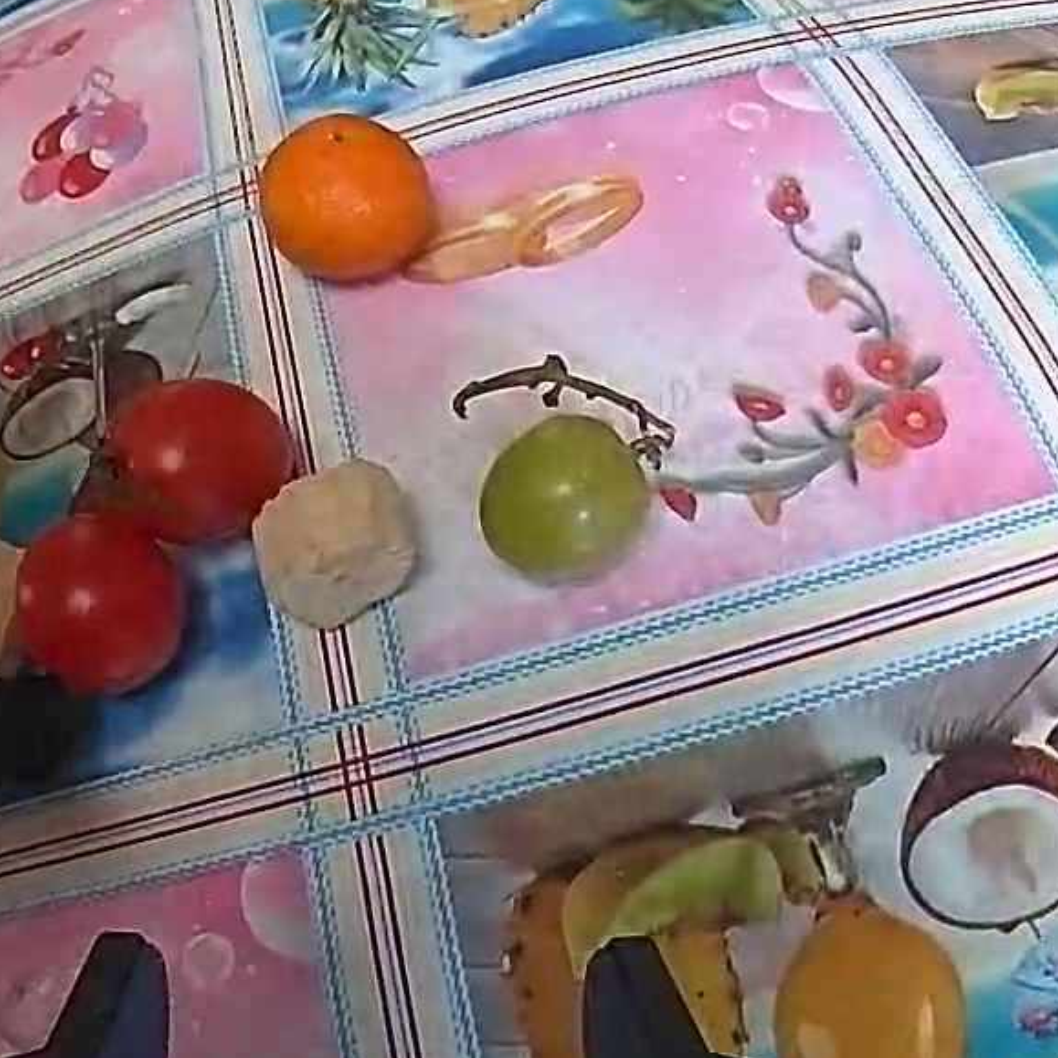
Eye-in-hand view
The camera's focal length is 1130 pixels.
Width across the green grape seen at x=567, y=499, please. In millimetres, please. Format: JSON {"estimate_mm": 28}
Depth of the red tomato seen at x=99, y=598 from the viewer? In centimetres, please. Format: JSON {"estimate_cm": 18.8}
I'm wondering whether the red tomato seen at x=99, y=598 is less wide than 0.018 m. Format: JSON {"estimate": false}
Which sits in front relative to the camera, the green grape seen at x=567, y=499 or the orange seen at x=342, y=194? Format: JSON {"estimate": "green grape"}
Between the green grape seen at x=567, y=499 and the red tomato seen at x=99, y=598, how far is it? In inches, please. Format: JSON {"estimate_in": 3.1}
